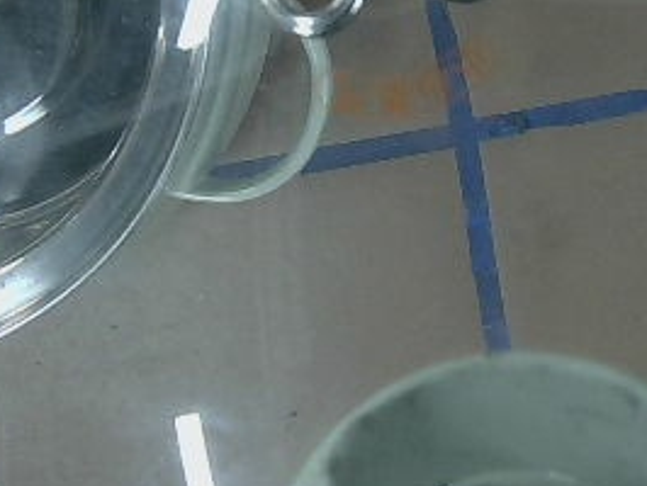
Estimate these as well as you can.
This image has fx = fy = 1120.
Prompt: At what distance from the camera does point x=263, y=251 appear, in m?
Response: Depth: 0.480 m.

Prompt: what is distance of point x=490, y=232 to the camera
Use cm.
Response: Depth: 46.9 cm.

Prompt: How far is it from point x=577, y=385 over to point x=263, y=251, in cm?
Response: I get 33.4 cm.

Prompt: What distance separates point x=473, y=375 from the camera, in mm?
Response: Approximately 152 mm.

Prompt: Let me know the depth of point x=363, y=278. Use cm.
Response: The camera is 47.9 cm from point x=363, y=278.

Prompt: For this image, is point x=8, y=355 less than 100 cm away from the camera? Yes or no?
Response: Yes.

